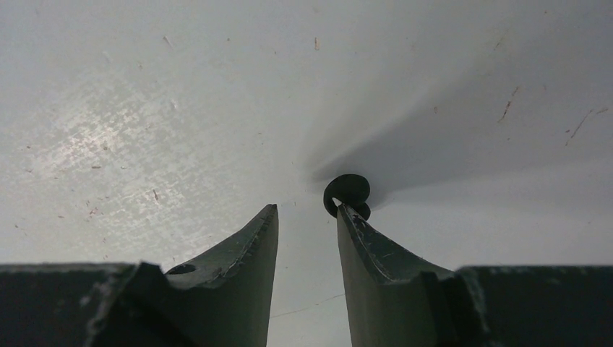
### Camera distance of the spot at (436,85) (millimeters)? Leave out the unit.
123

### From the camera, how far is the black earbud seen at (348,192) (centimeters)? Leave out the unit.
15.3

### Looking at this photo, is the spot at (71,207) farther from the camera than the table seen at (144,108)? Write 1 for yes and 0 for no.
1

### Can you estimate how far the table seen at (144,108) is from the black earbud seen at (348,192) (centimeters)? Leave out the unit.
10.8

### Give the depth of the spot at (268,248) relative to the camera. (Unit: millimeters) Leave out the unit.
110

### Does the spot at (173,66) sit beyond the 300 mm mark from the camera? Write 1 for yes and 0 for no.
0

